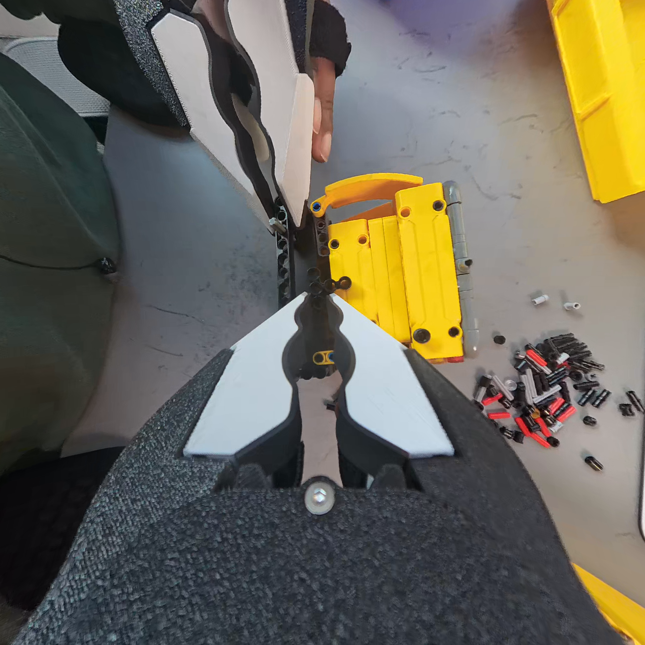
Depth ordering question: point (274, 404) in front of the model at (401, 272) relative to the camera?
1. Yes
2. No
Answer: 1. Yes
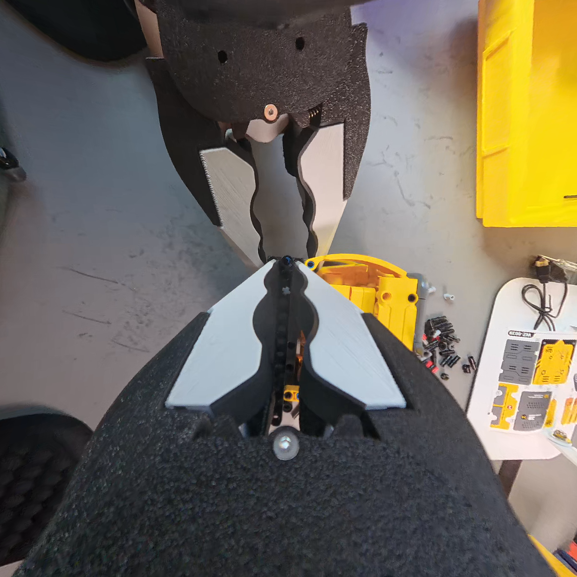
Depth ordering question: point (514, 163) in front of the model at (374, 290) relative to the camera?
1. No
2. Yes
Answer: 1. No
